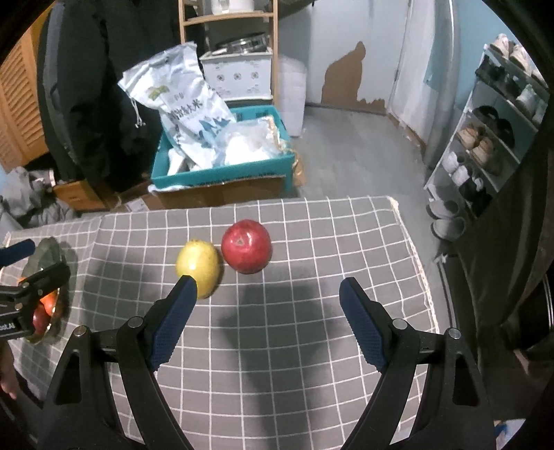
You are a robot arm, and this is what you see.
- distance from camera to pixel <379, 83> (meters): 1.201
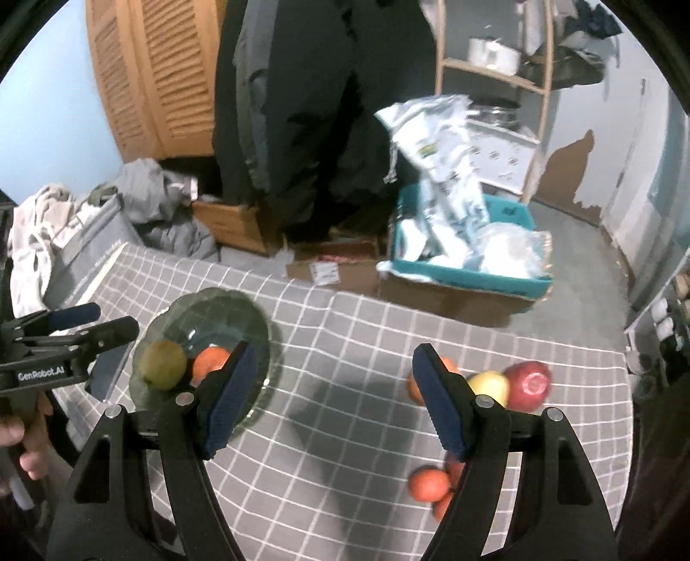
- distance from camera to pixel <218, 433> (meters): 0.066
